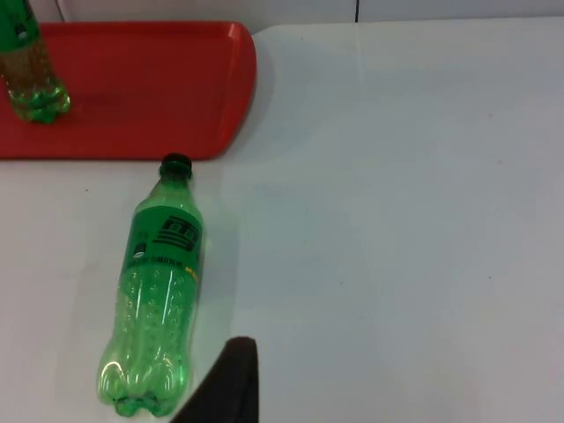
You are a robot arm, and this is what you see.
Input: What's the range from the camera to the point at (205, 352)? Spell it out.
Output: Forty-three centimetres
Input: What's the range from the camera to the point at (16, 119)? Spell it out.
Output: Sixty-two centimetres
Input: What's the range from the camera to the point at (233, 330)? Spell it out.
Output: Forty-four centimetres
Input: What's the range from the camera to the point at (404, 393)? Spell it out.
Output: Forty centimetres
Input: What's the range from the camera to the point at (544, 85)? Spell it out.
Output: Sixty-four centimetres
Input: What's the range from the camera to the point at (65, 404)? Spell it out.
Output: Forty-one centimetres
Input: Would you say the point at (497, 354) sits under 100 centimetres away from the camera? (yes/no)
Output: Yes
